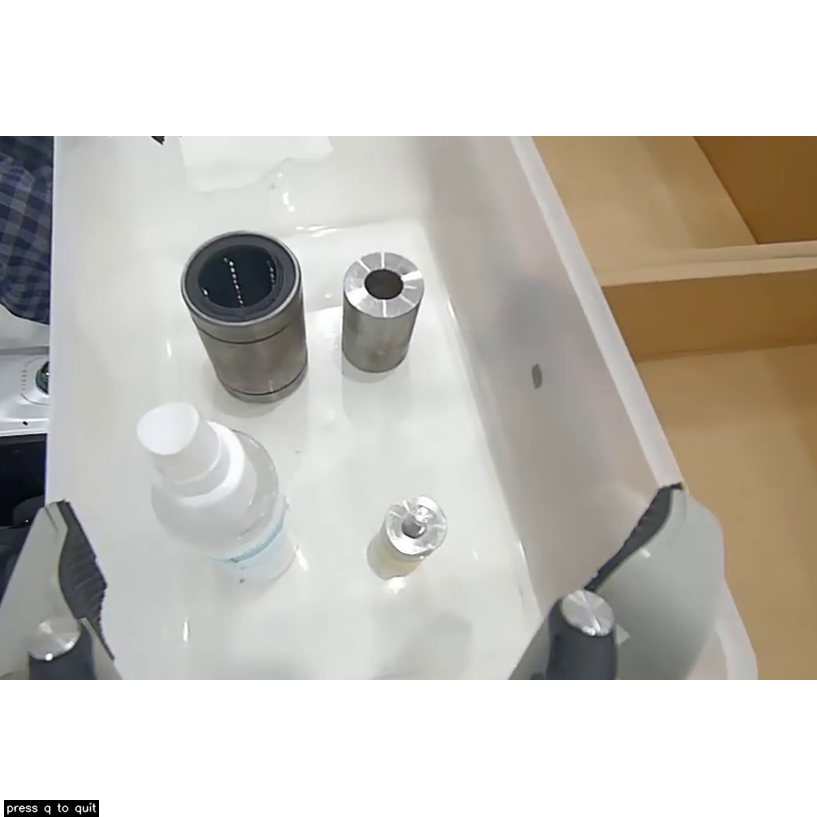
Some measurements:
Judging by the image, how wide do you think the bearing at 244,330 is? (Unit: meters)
0.047
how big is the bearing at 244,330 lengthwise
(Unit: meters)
0.078
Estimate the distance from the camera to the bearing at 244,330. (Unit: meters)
0.201
